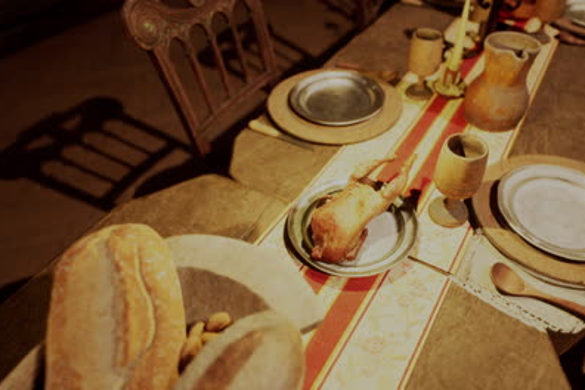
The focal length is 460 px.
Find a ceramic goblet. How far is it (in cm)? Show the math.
Location: (457, 178)
Opposite edges: (443, 225), (470, 135)
Apparent span = sqrt((470 - 443)**2 + (225 - 135)**2) = 94 px
Physical span ~ 15.0 cm
Distance = focal length * physical span / apparent span = 460 * 15.0 / 94 = 73.4 cm
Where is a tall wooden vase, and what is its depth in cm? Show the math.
Location: (501, 81)
Opposite edges: (485, 129), (519, 33)
Apparent span = sqrt((519 - 485)**2 + (129 - 33)**2) = 102 px
Physical span ~ 20.2 cm
Distance = focal length * physical span / apparent span = 460 * 20.2 / 102 = 91.1 cm
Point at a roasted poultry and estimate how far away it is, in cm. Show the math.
Location: (353, 211)
Opposite edges: (313, 257), (411, 157)
Apparent span = sqrt((411 - 313)**2 + (257 - 157)**2) = 140 px
Physical span ~ 20.6 cm
Distance = focal length * physical span / apparent span = 460 * 20.6 / 140 = 67.7 cm
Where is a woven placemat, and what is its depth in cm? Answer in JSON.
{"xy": [562, 266], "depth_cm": 70.9}
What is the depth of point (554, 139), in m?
0.978
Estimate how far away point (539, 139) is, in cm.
97.7
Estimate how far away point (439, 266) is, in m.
0.735
